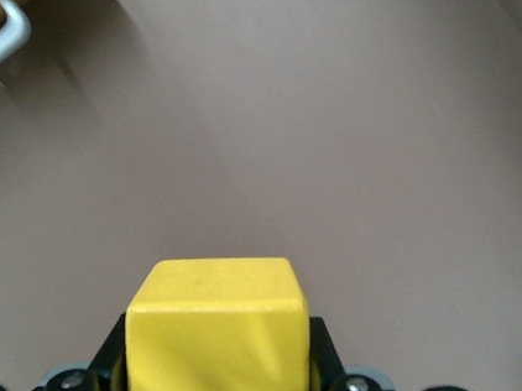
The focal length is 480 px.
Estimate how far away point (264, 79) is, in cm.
54.5
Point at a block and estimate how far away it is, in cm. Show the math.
Position in the image: (218, 327)
Edge pixels: (128, 360), (308, 360)
Size in the image = 308 − 128 = 180 px
Real size ≈ 4.9 cm
Distance from the camera = focal length × real size / size in the image = 480 × 4.9 / 180 = 13.1 cm
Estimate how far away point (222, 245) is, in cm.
55.5
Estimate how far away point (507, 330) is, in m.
0.541
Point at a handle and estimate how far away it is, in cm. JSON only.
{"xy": [11, 36], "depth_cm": 40.5}
